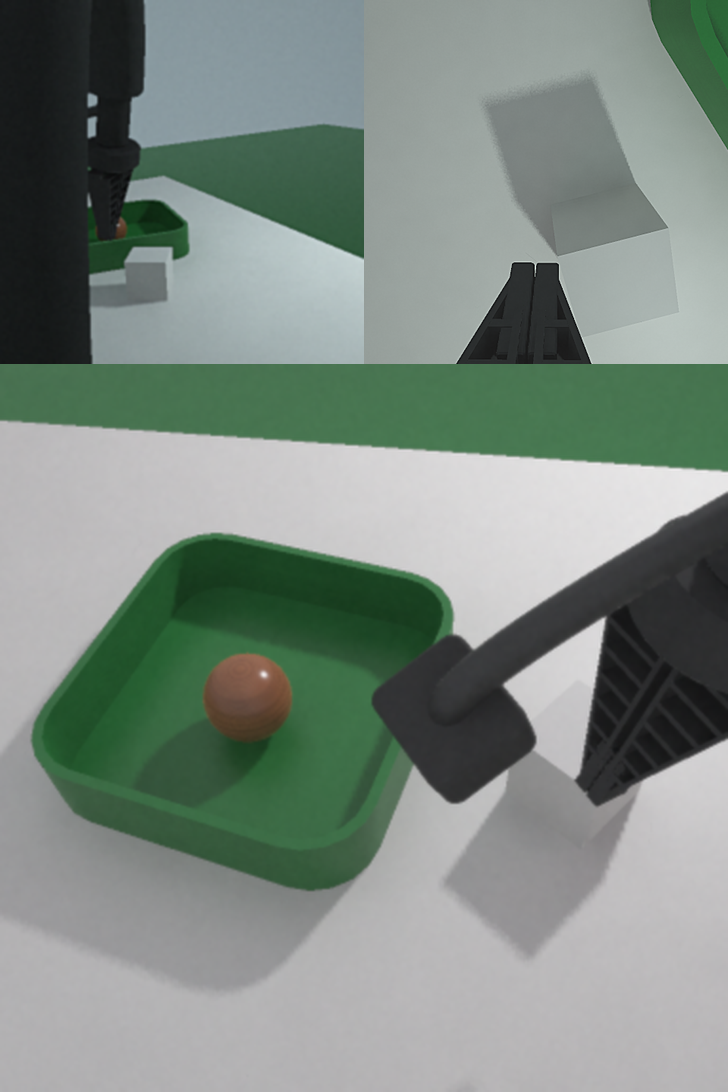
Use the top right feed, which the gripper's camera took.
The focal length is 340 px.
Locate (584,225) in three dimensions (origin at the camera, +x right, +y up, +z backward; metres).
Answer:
(0.022, -0.024, -0.194)

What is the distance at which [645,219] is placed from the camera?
0.183 m

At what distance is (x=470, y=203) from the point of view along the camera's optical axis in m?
0.225

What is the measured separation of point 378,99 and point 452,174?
57 mm

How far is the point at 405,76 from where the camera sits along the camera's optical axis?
0.193 m

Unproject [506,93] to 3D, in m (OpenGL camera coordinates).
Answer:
(-0.022, 0.050, -0.199)

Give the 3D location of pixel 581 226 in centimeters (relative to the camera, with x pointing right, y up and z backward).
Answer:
(2.0, -2.5, -19.4)

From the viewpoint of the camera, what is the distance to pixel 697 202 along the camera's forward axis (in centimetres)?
23.3

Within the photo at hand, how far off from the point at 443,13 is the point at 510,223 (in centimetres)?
12.9

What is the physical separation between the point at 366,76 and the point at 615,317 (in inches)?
7.46

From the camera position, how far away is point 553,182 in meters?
0.222

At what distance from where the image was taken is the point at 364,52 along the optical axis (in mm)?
188

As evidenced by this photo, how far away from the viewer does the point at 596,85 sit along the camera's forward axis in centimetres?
19.9

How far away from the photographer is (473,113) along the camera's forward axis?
20.2 centimetres

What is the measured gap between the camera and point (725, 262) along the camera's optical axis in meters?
0.254
